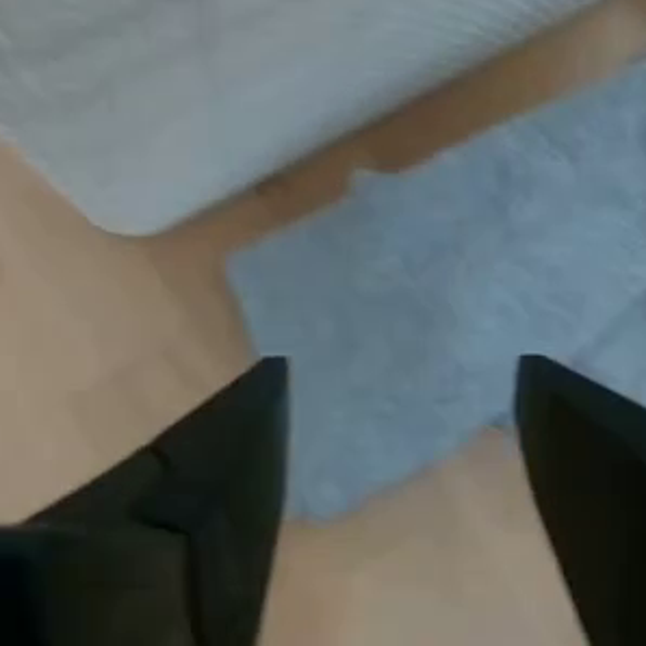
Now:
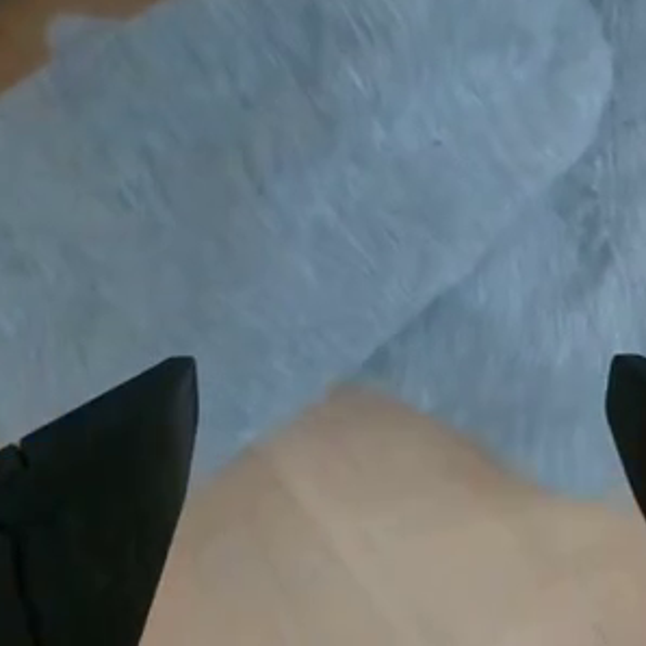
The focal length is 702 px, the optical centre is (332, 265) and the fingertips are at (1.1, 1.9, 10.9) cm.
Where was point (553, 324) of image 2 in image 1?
out of view
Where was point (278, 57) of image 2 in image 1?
[484, 199]
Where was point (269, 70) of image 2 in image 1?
[478, 207]
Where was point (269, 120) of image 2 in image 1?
[473, 237]
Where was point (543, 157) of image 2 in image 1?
[640, 271]
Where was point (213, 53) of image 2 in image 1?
[445, 195]
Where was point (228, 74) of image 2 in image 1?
[453, 208]
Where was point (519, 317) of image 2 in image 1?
[629, 385]
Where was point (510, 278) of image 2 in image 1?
[623, 356]
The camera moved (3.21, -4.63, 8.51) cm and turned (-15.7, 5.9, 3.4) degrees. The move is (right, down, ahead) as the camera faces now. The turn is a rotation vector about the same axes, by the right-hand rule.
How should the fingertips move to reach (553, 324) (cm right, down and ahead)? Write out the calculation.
Match in image 1: out of view, so can't triangulate
Depth by eye ≈ 18.7 cm
Right of the camera = (x - centre x) * depth / focal length = (553 - 332) * 18.7 / 702 = 5.9 cm
Down from the camera = (y - centre y) * depth / focal length = (324 - 265) * 18.7 / 702 = 1.6 cm
From the fingertips = (right, down, depth) - fingertips = (5.9, 1.6, 18.7) - (1.1, 1.9, 10.9) = (4.8, -0.3, 7.8) cm
Would closing now pinch that exact spot? no
